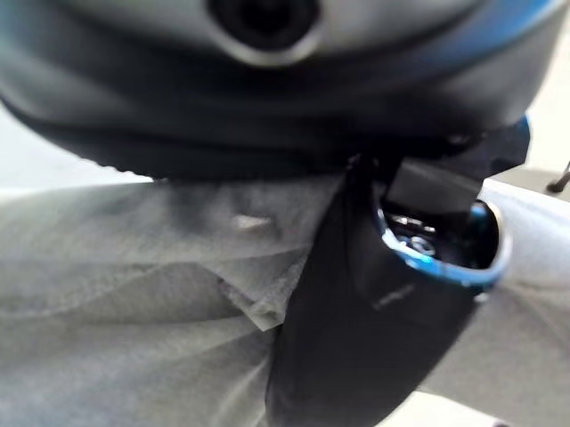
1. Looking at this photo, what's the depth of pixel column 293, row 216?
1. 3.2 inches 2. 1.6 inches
1. 3.2 inches
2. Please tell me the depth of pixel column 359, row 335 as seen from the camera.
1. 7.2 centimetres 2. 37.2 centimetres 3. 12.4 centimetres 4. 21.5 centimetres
1. 7.2 centimetres
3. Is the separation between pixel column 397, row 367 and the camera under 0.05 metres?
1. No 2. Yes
1. No
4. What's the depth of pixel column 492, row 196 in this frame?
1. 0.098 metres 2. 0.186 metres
1. 0.098 metres
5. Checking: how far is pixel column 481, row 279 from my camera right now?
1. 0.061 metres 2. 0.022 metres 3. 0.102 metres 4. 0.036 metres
1. 0.061 metres
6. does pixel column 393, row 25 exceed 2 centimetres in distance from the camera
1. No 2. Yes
2. Yes
